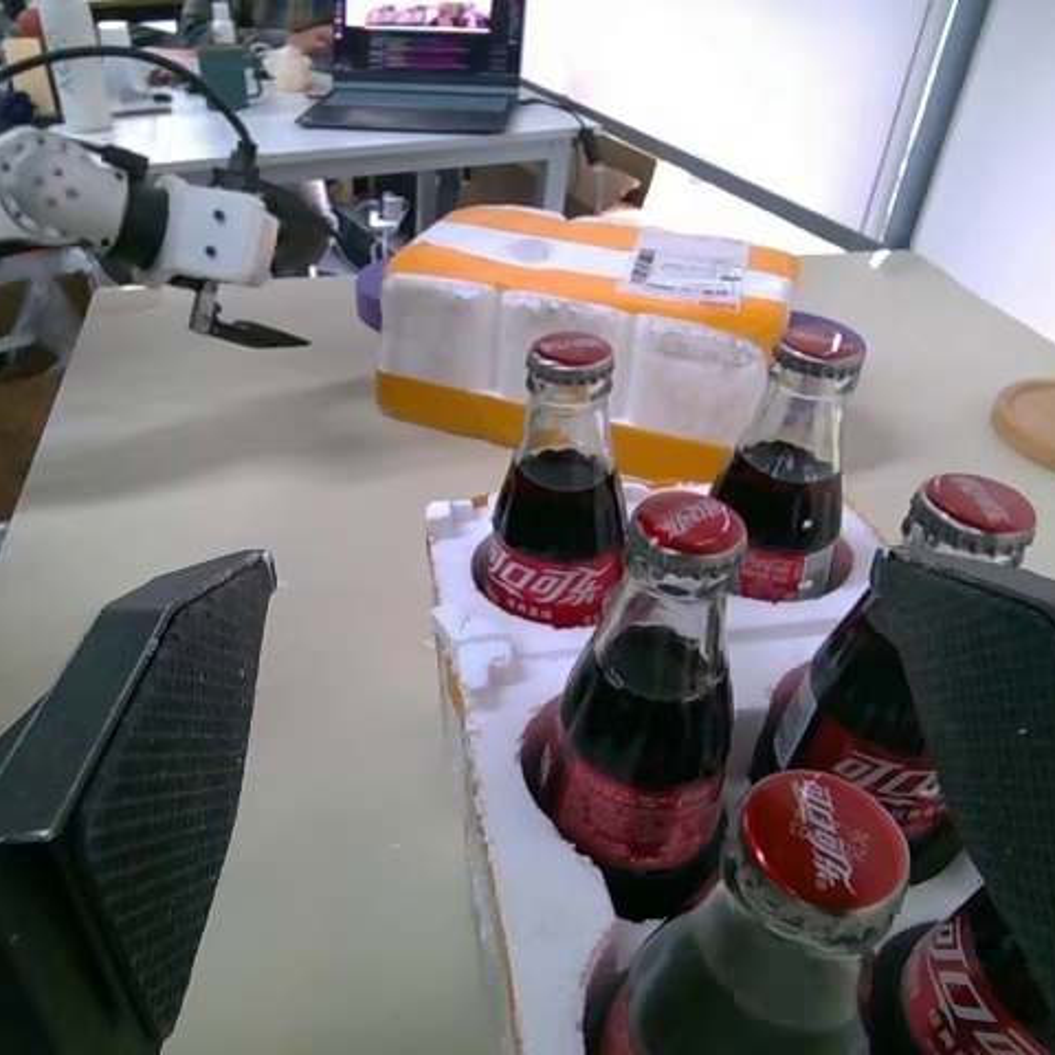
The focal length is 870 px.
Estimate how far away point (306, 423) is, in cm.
59.8
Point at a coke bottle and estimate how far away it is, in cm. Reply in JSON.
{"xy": [548, 565], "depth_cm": 29.8}
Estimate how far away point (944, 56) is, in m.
1.024
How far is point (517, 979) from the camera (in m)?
0.200
